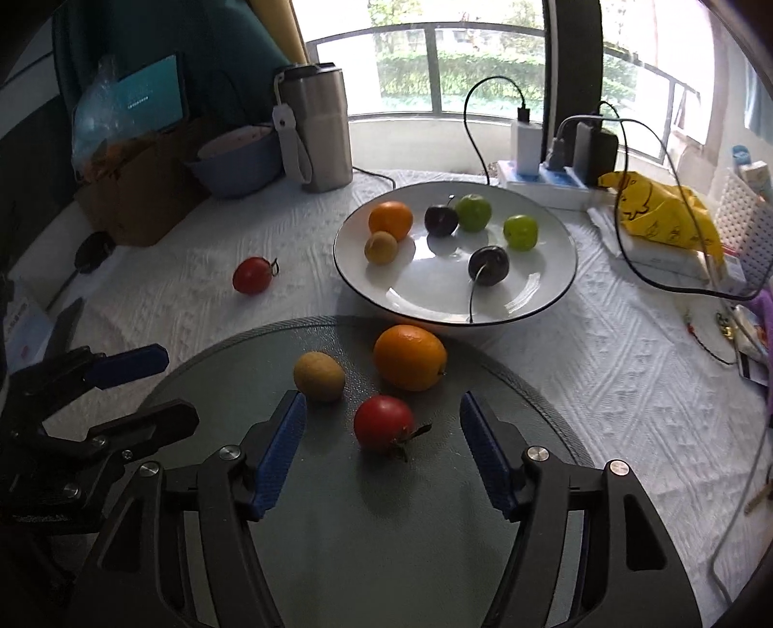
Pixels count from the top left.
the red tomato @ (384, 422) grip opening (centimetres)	2.7
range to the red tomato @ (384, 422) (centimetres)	12.1
